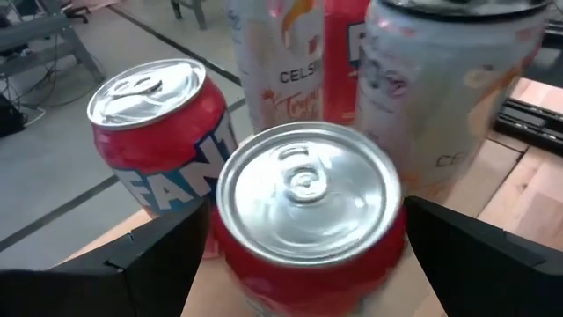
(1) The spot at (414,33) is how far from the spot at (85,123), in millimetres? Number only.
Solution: 2529
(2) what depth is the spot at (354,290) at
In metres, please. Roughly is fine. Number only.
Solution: 0.08
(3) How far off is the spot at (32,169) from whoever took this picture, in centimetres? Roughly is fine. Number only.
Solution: 181
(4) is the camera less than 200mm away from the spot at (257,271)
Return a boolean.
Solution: True
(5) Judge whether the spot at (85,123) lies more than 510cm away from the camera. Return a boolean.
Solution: False
